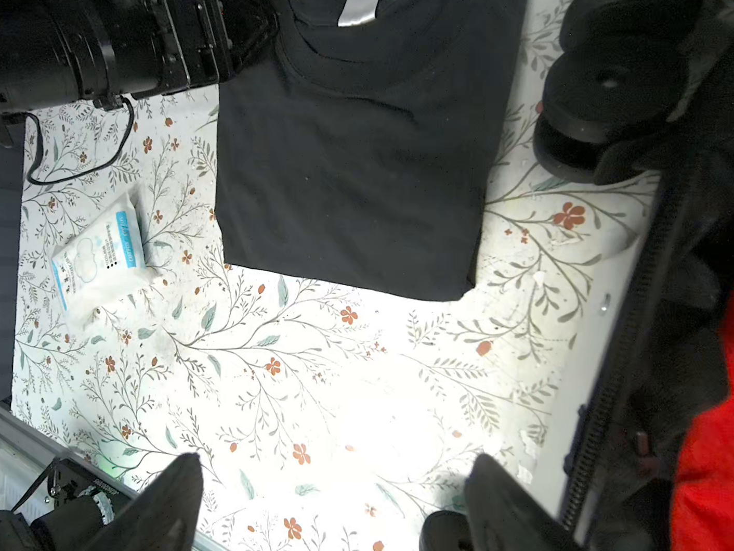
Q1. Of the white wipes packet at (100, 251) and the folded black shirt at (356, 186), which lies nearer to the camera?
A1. The folded black shirt, by the look of it.

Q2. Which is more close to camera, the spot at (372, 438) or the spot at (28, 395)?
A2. Going with the spot at (372, 438).

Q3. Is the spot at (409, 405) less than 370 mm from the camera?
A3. yes

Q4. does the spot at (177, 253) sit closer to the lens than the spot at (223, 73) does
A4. no

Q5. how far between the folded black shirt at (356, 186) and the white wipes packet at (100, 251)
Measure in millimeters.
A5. 300 mm or so.

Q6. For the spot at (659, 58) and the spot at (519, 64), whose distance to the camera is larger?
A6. The spot at (519, 64), it's more distant.

